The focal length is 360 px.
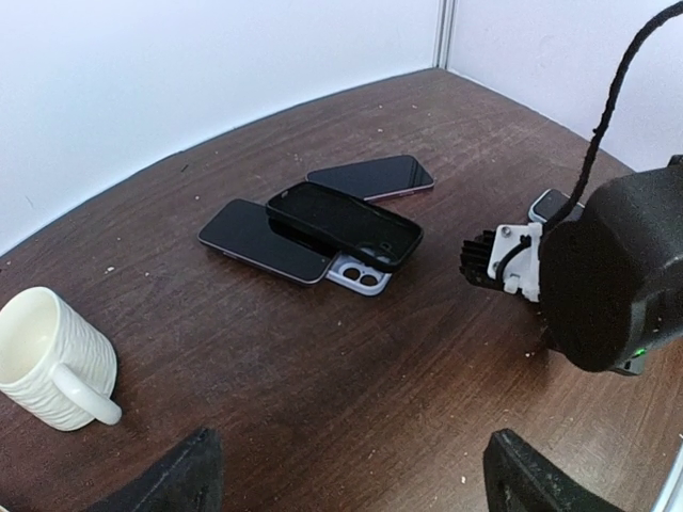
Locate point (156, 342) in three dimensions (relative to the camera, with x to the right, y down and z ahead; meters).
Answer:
(-0.175, 0.068, 0.286)

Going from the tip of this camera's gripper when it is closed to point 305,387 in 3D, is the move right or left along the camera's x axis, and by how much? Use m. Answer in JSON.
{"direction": "left", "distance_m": 0.036}

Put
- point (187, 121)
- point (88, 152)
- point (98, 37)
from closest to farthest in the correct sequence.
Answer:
point (98, 37)
point (88, 152)
point (187, 121)

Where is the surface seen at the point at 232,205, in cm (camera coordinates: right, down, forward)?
(-13.0, -6.7, 37.5)

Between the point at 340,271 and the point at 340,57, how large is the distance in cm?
47.6

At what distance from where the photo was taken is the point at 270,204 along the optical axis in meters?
0.35

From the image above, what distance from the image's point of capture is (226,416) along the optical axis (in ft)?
0.81

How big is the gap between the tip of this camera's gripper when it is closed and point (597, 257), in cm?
9.6

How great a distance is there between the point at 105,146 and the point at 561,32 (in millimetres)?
814

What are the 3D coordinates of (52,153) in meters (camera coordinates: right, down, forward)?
(-0.422, -0.161, 0.370)

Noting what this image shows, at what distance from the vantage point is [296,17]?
490 millimetres

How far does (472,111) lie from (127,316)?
602 mm

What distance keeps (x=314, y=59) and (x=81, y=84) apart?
39.0cm

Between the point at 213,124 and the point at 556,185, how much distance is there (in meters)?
0.53

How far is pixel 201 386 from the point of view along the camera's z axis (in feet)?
0.86

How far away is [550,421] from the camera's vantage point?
0.24 metres

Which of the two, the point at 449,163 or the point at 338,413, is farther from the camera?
the point at 449,163

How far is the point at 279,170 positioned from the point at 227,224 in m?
0.13

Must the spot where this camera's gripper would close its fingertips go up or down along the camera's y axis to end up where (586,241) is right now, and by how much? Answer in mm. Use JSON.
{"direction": "up", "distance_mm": 61}

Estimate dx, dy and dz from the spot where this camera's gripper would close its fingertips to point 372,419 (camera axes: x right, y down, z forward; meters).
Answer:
(0.015, 0.060, 0.156)

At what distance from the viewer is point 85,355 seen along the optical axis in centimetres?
22.2

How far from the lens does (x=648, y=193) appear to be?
0.279 feet

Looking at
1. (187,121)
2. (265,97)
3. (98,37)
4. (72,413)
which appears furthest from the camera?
(265,97)

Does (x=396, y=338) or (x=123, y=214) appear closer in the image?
(x=396, y=338)

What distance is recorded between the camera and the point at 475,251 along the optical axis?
0.740ft

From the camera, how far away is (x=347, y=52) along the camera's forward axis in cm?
59.6

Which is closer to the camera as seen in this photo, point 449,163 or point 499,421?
point 499,421
